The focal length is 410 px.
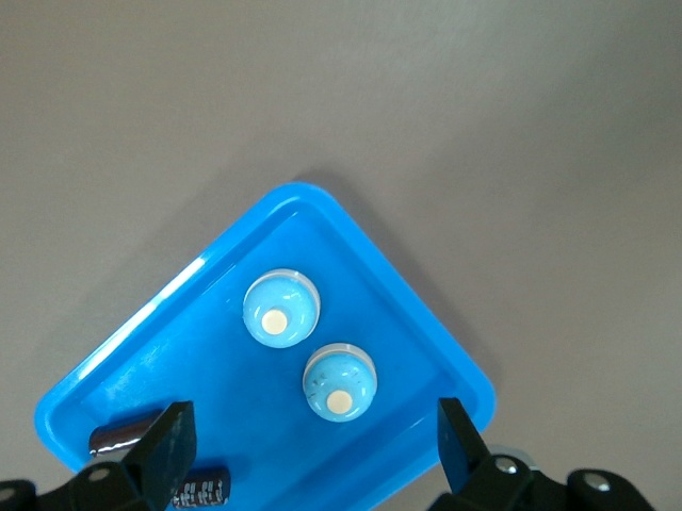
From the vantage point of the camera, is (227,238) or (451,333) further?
(451,333)

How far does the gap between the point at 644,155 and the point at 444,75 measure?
0.17 metres

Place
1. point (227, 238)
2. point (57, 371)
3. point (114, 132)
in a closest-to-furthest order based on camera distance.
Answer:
1. point (227, 238)
2. point (114, 132)
3. point (57, 371)

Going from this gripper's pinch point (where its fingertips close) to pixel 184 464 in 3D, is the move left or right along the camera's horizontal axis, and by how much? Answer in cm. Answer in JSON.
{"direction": "left", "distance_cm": 4.3}

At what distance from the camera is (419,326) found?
0.33 m

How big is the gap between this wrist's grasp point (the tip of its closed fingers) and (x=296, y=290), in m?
0.17

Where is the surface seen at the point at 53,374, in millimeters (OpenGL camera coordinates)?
(-263, -106, -371)

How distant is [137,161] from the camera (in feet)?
1.10

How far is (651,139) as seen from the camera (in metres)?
0.33

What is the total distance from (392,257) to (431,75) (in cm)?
14.7

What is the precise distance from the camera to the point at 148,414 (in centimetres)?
36.7

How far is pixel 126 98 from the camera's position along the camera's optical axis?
326 millimetres

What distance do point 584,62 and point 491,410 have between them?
0.29 meters

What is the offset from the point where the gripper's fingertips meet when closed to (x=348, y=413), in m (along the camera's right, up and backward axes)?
(0.015, -0.066, -0.167)

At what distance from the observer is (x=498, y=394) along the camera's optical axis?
372 millimetres

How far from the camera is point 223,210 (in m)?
0.34

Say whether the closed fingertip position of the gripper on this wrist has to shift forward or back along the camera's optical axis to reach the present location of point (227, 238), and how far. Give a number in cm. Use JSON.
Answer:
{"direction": "forward", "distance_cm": 14.7}

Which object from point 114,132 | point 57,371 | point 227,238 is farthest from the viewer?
point 57,371

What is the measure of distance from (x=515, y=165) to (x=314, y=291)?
19.3 cm

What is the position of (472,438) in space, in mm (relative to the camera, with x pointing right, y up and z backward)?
(37, -52, -118)

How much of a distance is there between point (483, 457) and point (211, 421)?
0.32m

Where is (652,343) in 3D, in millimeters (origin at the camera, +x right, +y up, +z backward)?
(272, -76, -360)

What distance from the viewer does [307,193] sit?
1.004ft

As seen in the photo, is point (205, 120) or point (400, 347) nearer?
point (205, 120)

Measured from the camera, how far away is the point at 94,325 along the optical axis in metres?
0.36

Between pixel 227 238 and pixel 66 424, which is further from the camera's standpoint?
pixel 66 424

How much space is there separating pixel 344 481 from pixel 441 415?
11.00 inches
